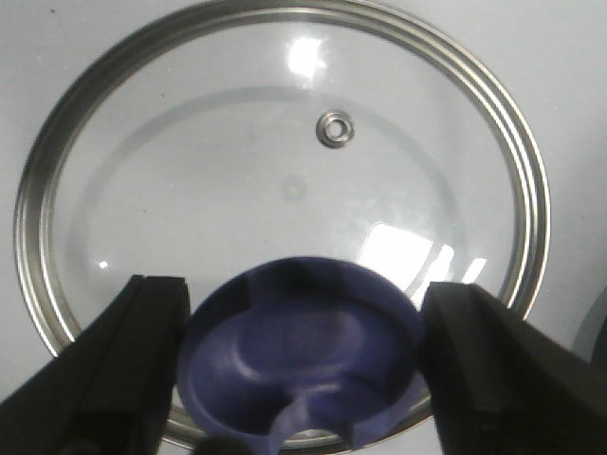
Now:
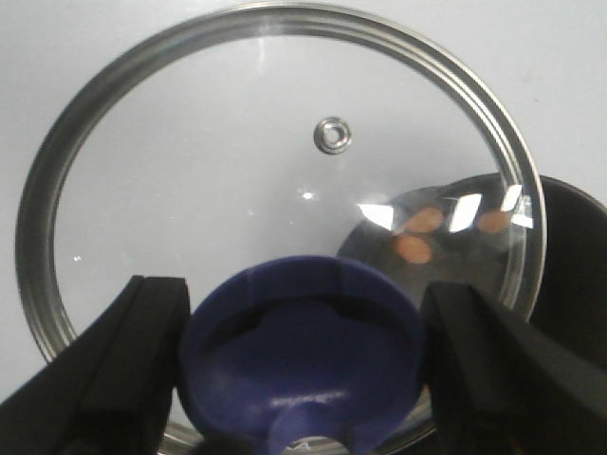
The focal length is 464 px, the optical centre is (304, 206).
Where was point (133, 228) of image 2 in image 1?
[409, 108]
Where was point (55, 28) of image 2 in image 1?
out of view
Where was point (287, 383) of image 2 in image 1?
moved
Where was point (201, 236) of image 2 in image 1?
[496, 154]
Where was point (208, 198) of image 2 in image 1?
[533, 100]
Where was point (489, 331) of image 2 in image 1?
on the gripper
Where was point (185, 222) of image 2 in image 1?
[485, 125]
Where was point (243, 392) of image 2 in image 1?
moved
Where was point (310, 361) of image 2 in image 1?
moved
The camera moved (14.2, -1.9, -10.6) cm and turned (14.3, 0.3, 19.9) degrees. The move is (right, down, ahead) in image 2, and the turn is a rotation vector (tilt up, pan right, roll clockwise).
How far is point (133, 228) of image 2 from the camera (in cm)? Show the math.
Same point in image 1: (409, 108)
Lens distortion: small
Corrected for the turn = (409, 108) rotated by (-14.3, -0.3, -19.9) degrees = (385, 195)
Parallax in x = 385 - 133 = 252 px
Pixels from centre = 385 - 304 = 81 px
Depth = (focal length · move right - pixels from centre · move ahead) / parallax = (464 · 14.2 - 81 · (-10.6)) / 252 = (6588.8 - (-858.6)) / 252 = 7447.4 / 252 = 29.6 cm
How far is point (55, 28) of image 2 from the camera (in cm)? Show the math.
Same point in image 1: out of view, so can't triangulate
Estimated depth ≈ 29.0 cm
